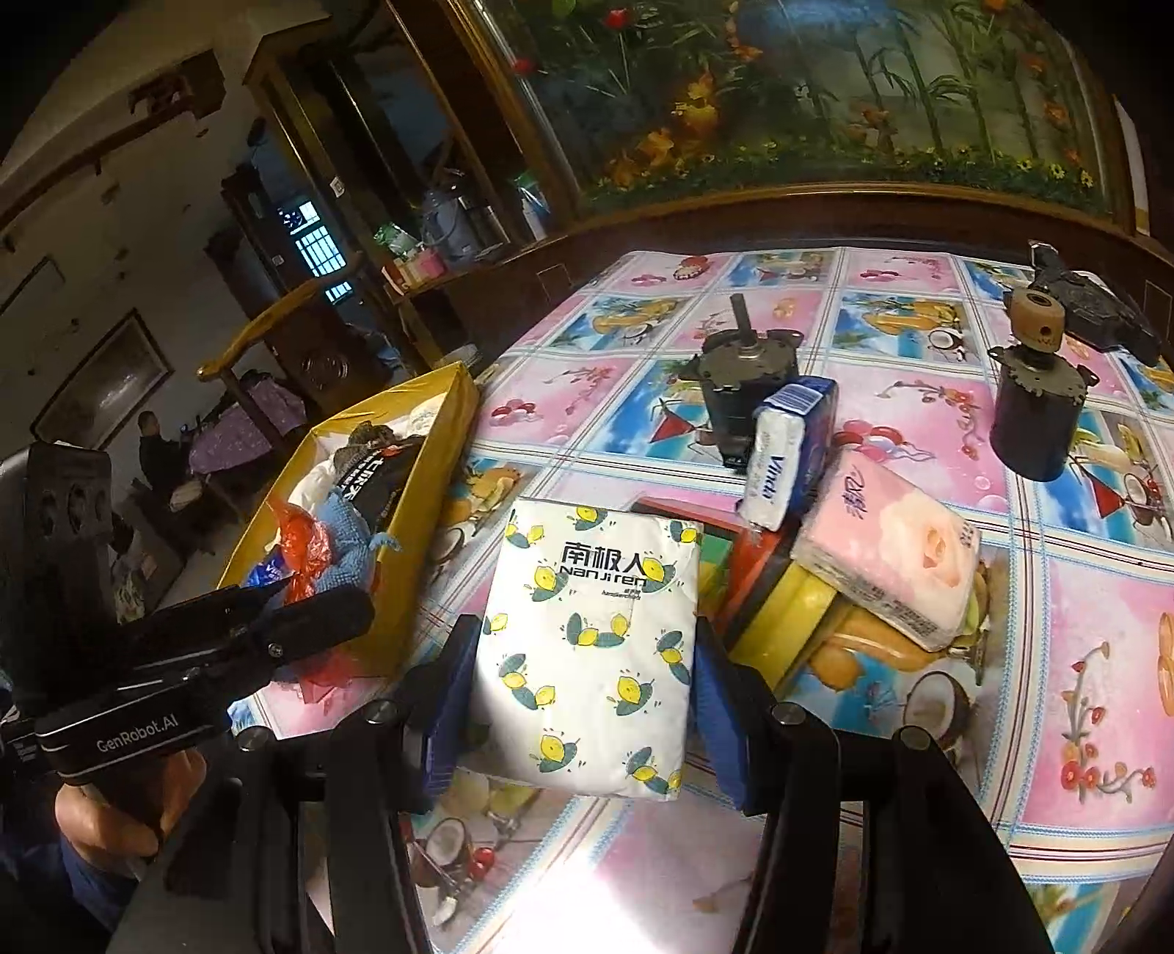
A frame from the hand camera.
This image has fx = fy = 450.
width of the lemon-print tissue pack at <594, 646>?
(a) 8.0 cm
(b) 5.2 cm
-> (b)
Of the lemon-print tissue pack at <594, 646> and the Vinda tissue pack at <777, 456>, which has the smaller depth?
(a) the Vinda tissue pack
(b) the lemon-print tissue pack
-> (b)
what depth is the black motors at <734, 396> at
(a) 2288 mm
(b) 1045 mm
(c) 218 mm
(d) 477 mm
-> (c)
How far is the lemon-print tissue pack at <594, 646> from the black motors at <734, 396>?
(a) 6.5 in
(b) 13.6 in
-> (a)
